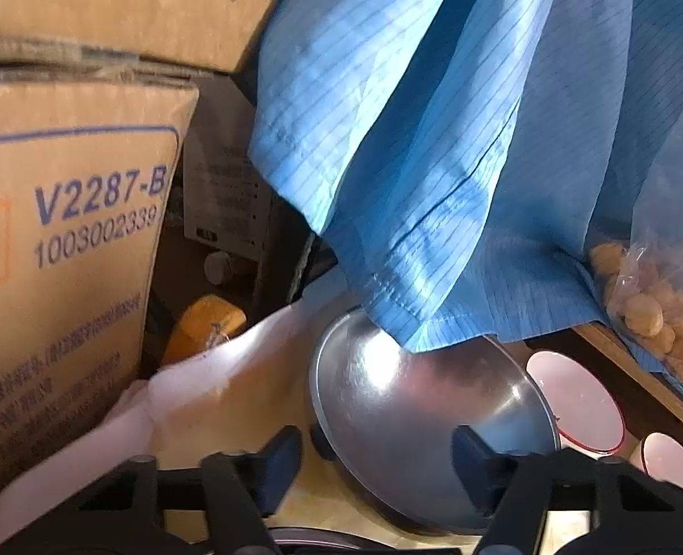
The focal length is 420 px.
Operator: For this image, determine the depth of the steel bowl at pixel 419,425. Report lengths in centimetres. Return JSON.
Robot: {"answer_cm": 18.1}
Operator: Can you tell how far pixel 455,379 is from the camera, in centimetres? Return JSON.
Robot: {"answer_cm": 20.3}
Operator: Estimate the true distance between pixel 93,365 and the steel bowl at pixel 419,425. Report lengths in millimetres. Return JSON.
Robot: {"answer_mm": 139}
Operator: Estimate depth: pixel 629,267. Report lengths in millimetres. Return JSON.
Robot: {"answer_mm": 229}
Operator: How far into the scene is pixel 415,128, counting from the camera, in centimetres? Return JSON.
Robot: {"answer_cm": 15.5}
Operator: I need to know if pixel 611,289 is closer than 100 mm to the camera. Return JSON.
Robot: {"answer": false}
